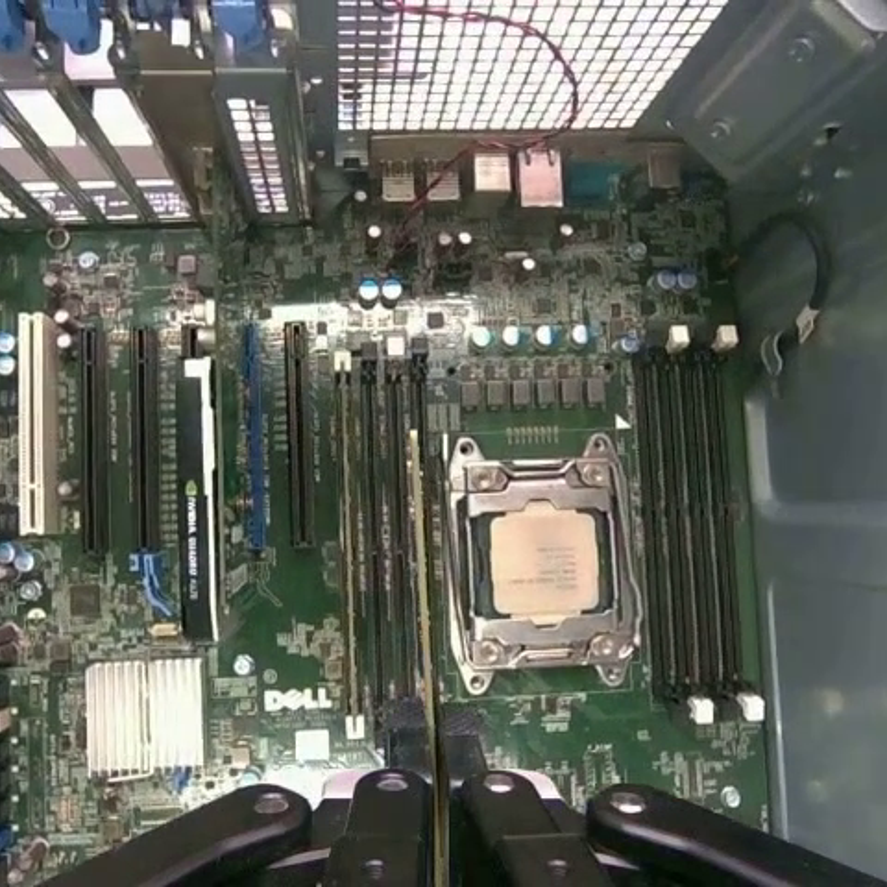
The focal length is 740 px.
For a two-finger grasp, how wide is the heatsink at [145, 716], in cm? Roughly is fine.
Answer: About 4cm.
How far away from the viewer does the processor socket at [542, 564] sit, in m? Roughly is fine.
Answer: About 0.29m.
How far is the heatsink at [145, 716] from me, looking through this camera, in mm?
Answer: About 279mm.
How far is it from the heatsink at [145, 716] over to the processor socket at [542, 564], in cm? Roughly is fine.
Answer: About 16cm.
